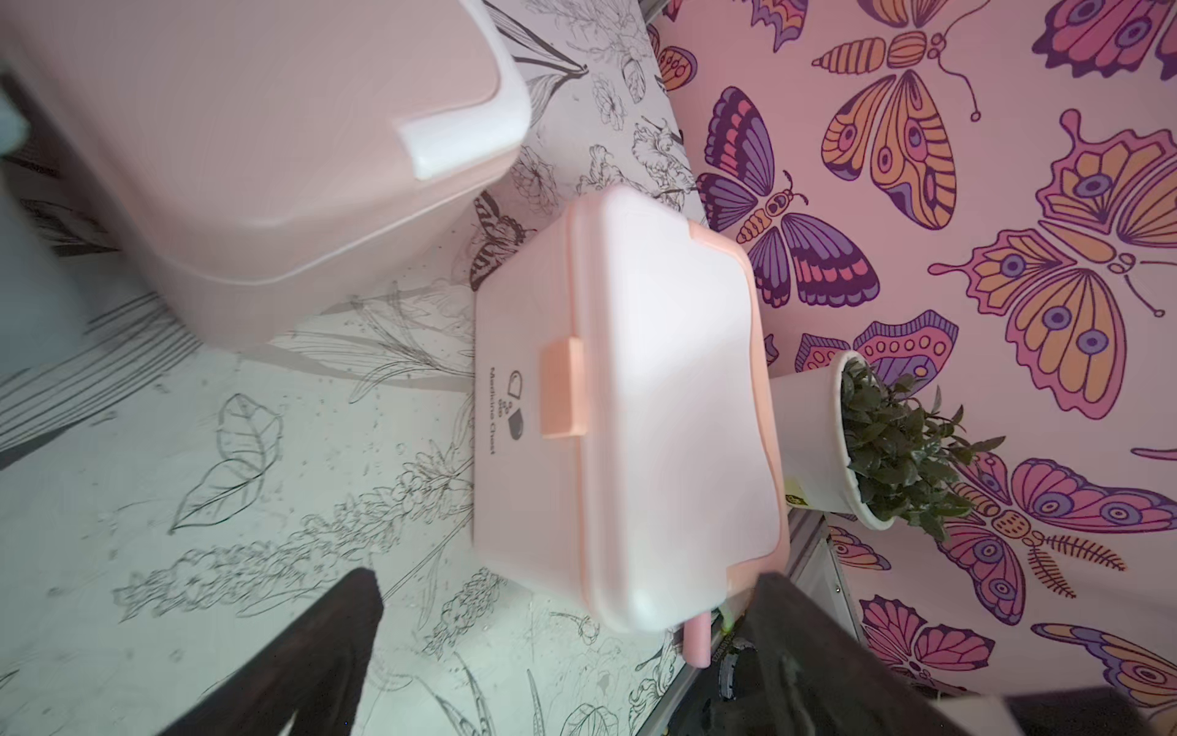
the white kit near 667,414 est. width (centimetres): 20
